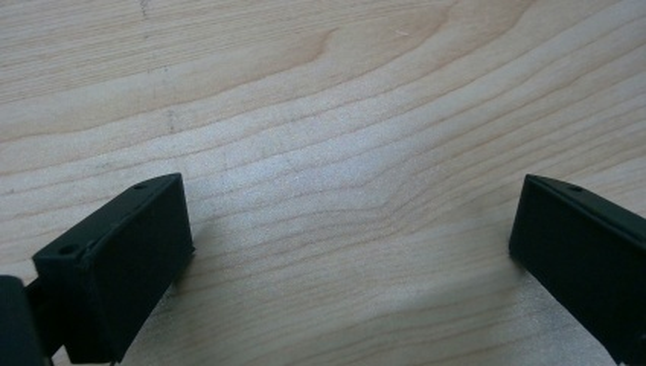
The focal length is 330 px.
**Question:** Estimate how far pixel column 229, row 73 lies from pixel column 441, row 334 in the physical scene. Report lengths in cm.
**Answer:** 10.9

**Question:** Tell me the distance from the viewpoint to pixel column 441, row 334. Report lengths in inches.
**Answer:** 3.4

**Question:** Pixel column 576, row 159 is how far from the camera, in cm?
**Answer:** 10.7

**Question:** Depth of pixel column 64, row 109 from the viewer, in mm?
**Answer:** 114

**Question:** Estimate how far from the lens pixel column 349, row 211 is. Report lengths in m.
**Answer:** 0.099

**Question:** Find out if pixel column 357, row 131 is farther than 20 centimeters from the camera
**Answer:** no

